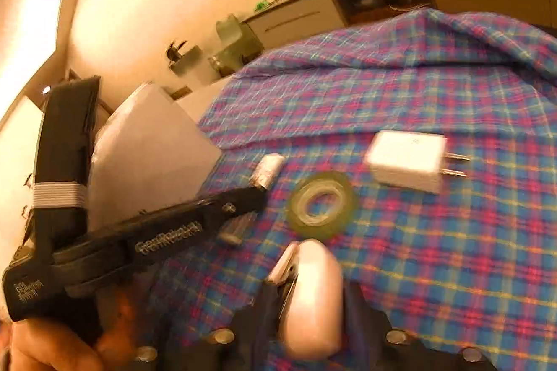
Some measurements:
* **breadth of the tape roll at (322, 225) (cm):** 5
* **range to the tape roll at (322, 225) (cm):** 15
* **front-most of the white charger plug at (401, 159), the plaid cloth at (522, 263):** plaid cloth
